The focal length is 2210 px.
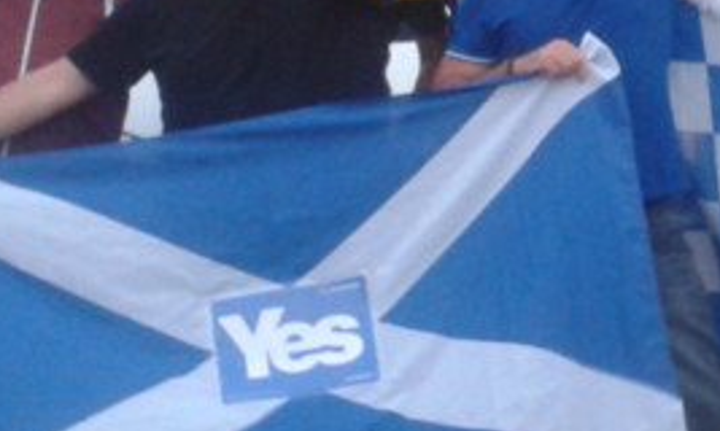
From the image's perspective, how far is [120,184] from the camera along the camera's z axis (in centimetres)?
496

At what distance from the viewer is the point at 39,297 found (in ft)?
16.1

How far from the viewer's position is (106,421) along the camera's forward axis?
4.82m

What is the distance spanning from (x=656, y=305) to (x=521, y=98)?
0.55 metres

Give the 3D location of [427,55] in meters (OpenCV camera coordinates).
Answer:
(0.17, -0.41, 5.65)

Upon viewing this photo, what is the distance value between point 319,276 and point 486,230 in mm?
386

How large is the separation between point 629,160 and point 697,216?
0.39m

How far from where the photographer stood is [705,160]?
5305 millimetres

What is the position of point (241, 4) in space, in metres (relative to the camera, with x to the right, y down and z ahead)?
(-0.27, -0.48, 5.03)

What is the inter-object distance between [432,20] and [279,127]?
2.35 feet

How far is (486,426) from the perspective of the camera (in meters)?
4.89

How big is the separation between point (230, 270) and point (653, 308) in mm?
945

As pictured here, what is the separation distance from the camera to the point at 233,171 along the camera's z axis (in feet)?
16.2

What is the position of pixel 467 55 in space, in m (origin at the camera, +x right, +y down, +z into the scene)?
(0.25, -0.37, 5.06)

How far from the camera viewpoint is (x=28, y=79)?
509 centimetres

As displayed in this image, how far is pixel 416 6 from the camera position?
539cm

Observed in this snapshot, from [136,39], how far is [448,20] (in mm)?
893

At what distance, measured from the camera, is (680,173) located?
5068mm
